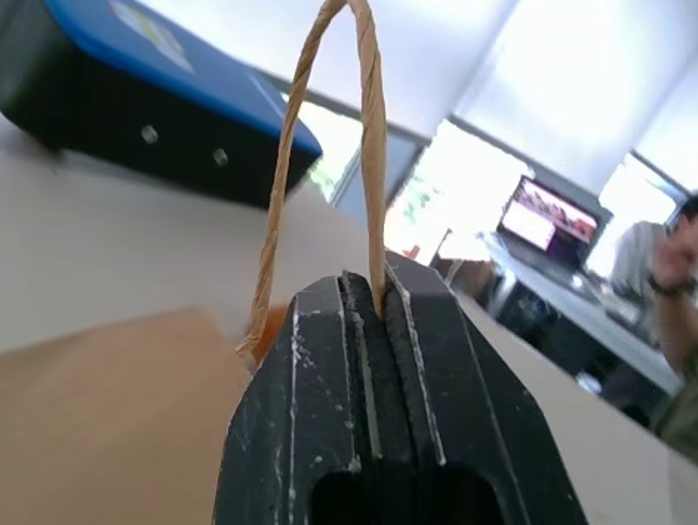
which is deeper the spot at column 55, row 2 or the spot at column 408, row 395 Farther: the spot at column 55, row 2
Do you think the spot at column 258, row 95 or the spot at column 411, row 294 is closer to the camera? That's the spot at column 411, row 294.
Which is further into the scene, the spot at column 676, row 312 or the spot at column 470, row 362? Looks like the spot at column 676, row 312.
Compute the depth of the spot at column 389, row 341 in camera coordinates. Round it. 3 inches from the camera.
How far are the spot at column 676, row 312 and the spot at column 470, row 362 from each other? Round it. About 45 inches apart.
